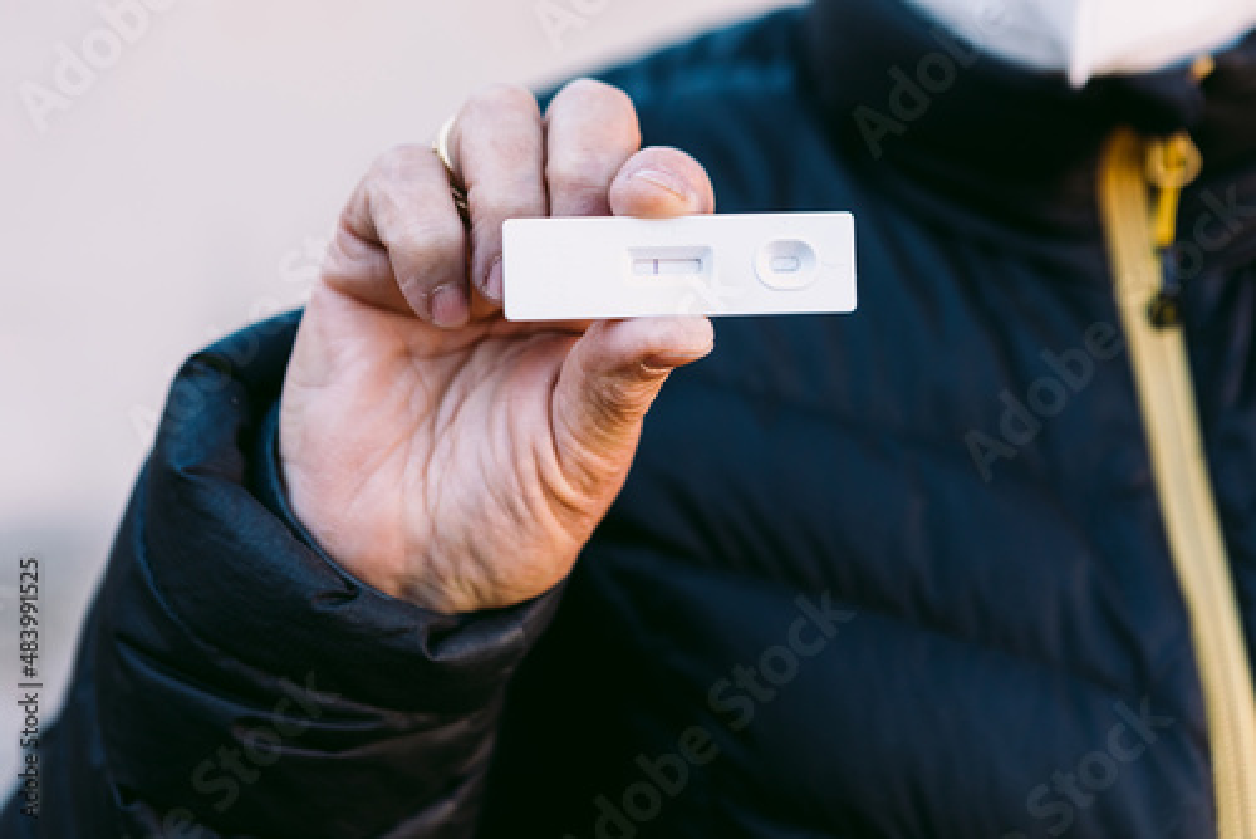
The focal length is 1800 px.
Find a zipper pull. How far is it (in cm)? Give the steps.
Location: (1169, 187)
Opposite edges: (1164, 327), (1174, 134)
Span in the image = sqrt((1174 - 1164)^2 + (327 - 134)^2) = 193 px
Actual span ≈ 4.9 cm
Distance = focal length * actual span / span in the image = 1800 * 4.9 / 193 = 45.7 cm
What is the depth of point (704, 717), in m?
0.470
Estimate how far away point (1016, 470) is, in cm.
46.9
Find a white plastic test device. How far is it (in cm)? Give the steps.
Location: (679, 265)
Opposite edges: (503, 270), (852, 262)
Span in the image = sqrt((852 - 503)^2 + (270 - 262)^2) = 349 px
Actual span ≈ 6.9 cm
Distance = focal length * actual span / span in the image = 1800 * 6.9 / 349 = 35.6 cm
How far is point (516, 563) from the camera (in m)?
0.398
